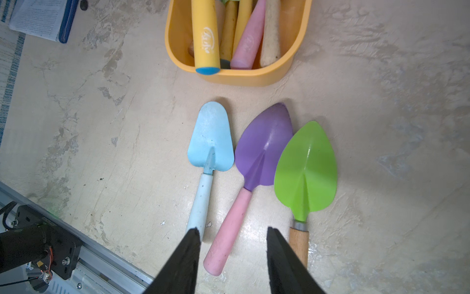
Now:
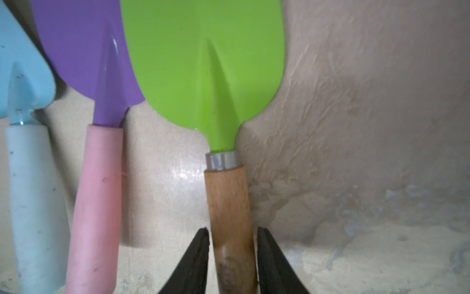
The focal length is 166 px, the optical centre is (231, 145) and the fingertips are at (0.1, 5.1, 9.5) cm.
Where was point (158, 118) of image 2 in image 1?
[270, 194]
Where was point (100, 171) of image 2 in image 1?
[242, 209]
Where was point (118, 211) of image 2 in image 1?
[238, 230]
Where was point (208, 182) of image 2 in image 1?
[291, 233]
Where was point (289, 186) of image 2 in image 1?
[325, 249]
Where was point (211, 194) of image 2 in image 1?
[292, 239]
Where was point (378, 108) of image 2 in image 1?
[371, 228]
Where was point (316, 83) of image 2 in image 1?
[346, 208]
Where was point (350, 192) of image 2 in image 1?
[355, 264]
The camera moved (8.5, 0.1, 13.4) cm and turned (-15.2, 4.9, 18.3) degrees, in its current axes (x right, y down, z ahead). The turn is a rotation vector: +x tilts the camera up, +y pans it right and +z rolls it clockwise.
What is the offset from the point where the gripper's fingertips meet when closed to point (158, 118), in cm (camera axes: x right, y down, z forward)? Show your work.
In image 1: (270, 194)
Lens distortion: small
Without the rotation = (270, 194) rotated by (15.2, -4.9, -18.3) degrees = (260, 137)
Disparity in x = 260 − 158 = 102 px
Pixels from centre = 260 − 231 = 29 px
Depth = (focal length × move right − pixels from centre × move ahead) / disparity = (166 × 8.5 − 29 × 13.4) / 102 = (1411 − 388.6) / 102 = 1022.4 / 102 = 10.0 cm
Right of the camera ≈ -4.5 cm
Down from the camera ≈ -1.5 cm
From the fingertips = (right, down, depth) − fingertips = (-4.5, -1.5, 10.0) − (0.1, 5.1, 9.5) = (-4.6, -6.6, 0.5) cm
Between the fingers? no
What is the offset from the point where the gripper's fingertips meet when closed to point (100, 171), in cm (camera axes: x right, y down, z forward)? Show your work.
In image 1: (242, 209)
Lens distortion: small
Without the rotation = (242, 209) rotated by (15.2, -4.9, -18.3) degrees = (239, 159)
Disparity in x = 239 − 100 = 139 px
Pixels from centre = 239 − 231 = 8 px
Depth = (focal length × move right − pixels from centre × move ahead) / disparity = (166 × 8.5 − 8 × 13.4) / 139 = (1411 − 107.2) / 139 = 1303.8 / 139 = 9.4 cm
Right of the camera = (x − centre x) × depth / focal length = (100 − 231) × 9.4 / 166 = -7.4 cm
Down from the camera = (y − centre y) × depth / focal length = (171 − 145) × 9.4 / 166 = 1.5 cm
From the fingertips = (right, down, depth) − fingertips = (-7.4, 1.5, 9.4) − (0.1, 5.1, 9.5) = (-7.5, -3.6, -0.1) cm
Between the fingers? no
